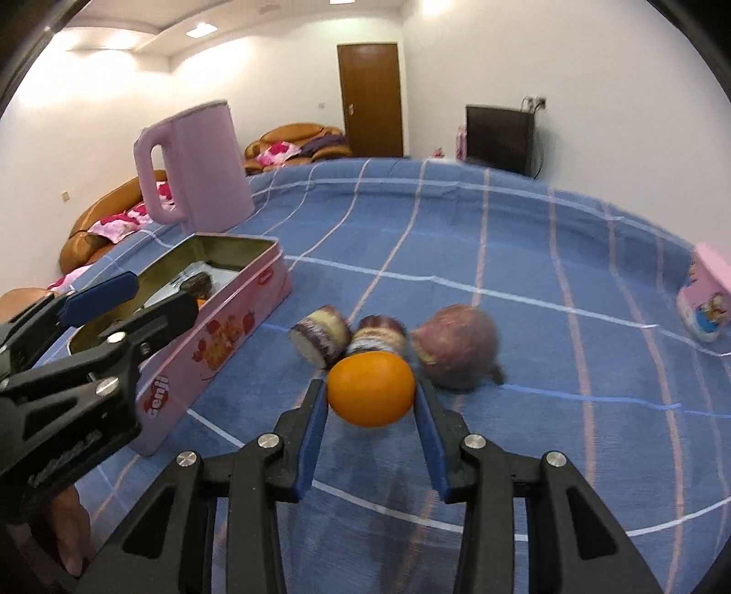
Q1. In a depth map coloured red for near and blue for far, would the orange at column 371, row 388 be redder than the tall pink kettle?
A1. Yes.

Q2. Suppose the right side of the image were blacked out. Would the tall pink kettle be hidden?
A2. No.

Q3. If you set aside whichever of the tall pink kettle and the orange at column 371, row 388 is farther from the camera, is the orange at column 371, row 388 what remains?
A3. Yes.

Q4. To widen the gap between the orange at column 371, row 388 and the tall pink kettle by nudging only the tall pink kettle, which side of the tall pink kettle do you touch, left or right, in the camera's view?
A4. Right.

